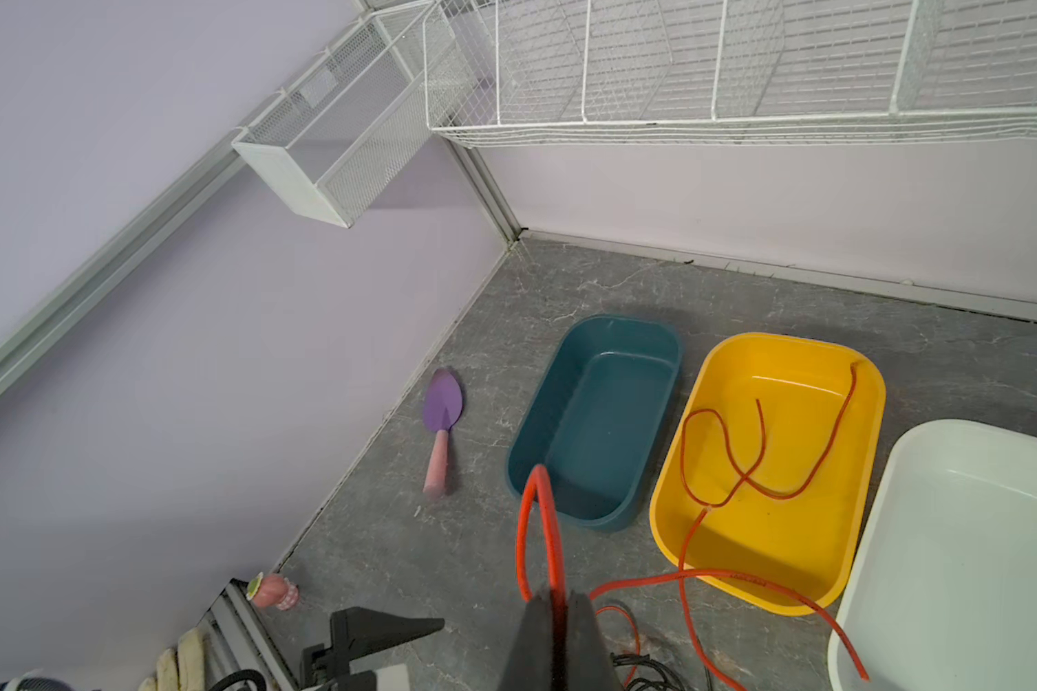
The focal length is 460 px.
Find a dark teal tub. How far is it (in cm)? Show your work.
Position in the image: (590, 428)
Endpoints: (533, 399), (656, 435)
Size in pixels = √((656 - 533)² + (435 - 399)²) = 128 px
True size ≈ 15.6 cm
Depth = focal length · true size / size in pixels = 460 · 15.6 / 128 = 56.1 cm
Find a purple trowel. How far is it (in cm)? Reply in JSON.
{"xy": [444, 404], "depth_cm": 71.9}
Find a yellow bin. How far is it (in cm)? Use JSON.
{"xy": [788, 542], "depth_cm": 43.5}
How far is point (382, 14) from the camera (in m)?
0.62
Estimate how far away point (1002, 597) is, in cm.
35.8
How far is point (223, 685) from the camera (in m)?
0.50
